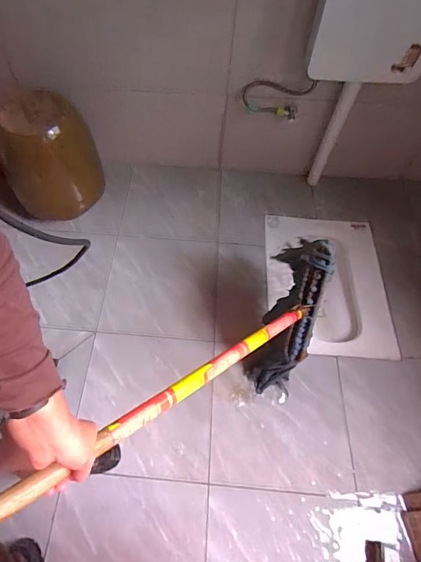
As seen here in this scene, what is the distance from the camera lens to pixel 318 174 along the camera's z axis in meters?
1.576

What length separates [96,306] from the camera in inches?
53.28

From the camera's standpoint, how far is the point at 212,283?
57.02 inches

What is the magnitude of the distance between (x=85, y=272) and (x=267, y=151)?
0.892 m

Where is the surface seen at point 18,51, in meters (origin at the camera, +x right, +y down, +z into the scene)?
(-0.788, -0.940, 1.397)

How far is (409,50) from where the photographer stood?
41.35 inches

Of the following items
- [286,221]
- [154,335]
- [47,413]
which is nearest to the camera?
[47,413]

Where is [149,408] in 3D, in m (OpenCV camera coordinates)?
(-0.094, 0.186, 0.584)

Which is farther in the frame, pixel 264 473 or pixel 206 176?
pixel 206 176

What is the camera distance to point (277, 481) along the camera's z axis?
114.4cm

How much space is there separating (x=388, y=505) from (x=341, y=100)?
4.020 feet

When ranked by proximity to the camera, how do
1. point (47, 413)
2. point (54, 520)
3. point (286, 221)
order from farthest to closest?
point (286, 221) → point (54, 520) → point (47, 413)

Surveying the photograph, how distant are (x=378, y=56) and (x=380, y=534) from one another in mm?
1329

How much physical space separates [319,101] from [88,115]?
0.990 metres

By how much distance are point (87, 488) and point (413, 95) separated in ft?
5.382

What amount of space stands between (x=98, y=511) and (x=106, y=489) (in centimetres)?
5.2

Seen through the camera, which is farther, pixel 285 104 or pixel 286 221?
pixel 286 221

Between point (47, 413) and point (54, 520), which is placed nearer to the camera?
point (47, 413)

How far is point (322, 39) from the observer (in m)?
1.135

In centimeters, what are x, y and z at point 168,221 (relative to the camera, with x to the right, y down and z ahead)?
(-18.3, -25.9, 156.6)

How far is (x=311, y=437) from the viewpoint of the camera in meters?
1.201

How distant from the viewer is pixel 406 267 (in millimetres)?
1501

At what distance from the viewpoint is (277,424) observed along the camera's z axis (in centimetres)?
120.8
